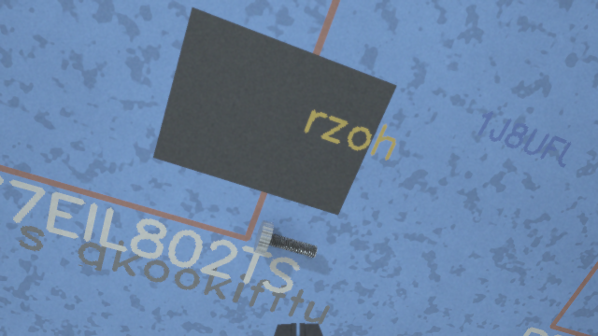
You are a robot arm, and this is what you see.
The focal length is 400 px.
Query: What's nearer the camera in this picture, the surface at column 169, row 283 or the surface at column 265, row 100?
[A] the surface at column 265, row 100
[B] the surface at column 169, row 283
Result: [A]
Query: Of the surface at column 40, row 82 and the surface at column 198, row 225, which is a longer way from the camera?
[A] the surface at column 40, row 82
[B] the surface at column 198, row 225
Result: [B]
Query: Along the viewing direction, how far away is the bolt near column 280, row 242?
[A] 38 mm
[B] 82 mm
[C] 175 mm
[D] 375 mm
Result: [C]
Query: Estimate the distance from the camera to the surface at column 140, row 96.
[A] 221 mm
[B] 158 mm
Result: [B]
